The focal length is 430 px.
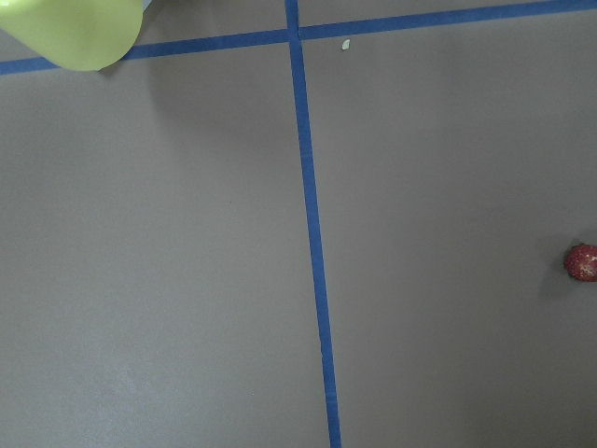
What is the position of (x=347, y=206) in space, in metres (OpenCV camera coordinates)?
(0.040, -0.016, 0.356)

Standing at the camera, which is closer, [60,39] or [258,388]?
[60,39]

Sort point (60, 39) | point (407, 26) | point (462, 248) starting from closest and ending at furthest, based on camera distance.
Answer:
1. point (60, 39)
2. point (407, 26)
3. point (462, 248)

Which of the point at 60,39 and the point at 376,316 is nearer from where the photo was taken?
the point at 60,39

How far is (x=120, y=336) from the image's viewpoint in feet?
1.228

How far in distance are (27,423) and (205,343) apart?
0.591 ft

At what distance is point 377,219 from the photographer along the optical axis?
1.173ft

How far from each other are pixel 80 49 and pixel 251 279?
20.7 centimetres

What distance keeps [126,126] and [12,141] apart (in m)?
0.094

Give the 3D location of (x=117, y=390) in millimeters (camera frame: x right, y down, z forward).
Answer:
(-160, 144, 382)

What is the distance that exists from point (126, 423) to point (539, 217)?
39.7 centimetres

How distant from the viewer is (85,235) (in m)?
0.361

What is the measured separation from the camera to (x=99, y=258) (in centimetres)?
36.4

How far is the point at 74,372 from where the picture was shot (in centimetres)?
37.9

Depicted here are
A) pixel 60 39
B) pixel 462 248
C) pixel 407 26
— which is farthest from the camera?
pixel 462 248

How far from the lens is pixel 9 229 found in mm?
360

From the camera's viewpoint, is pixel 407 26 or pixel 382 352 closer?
pixel 407 26

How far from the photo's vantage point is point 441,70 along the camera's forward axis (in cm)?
34.0

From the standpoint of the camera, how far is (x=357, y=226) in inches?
14.12

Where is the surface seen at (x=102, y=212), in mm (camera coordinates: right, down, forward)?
(-162, -12, 358)

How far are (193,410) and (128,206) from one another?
7.36 inches

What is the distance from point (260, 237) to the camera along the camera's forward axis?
36.1 cm

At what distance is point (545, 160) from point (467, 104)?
7.8 centimetres
